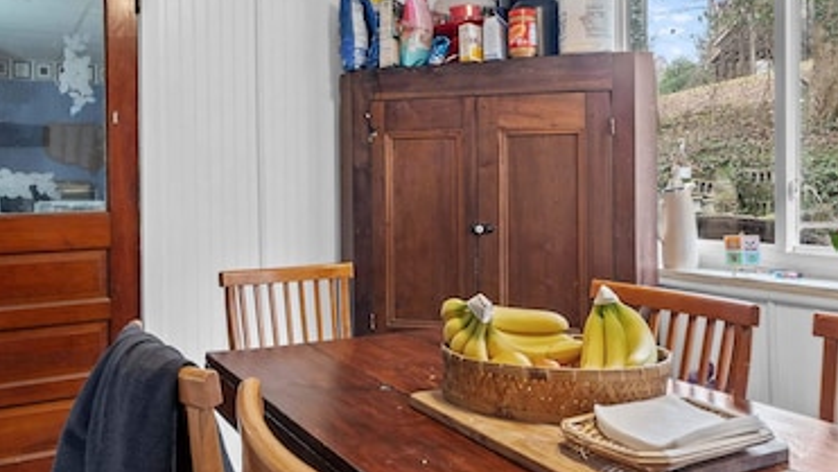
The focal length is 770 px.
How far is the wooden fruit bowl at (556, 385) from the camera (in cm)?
132.2
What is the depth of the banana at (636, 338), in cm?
137.5
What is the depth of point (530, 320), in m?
1.596
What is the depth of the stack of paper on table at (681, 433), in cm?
115.2
